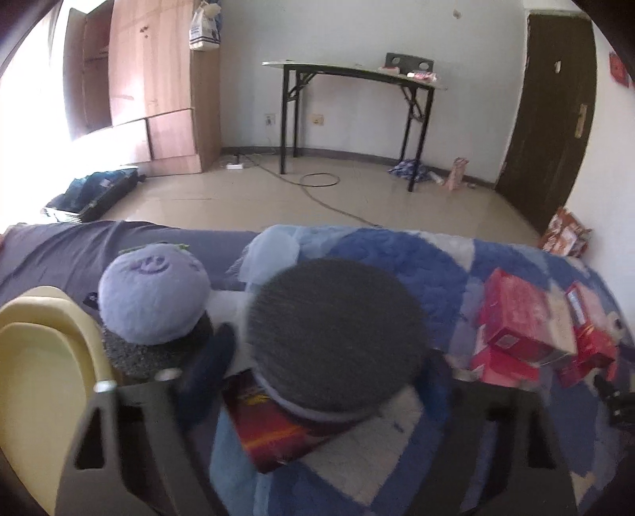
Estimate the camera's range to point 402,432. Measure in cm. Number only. 12.0
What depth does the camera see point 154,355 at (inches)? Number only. 3.9
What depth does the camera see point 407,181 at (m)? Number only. 1.765
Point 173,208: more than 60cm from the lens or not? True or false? True.
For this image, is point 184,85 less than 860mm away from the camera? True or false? False.
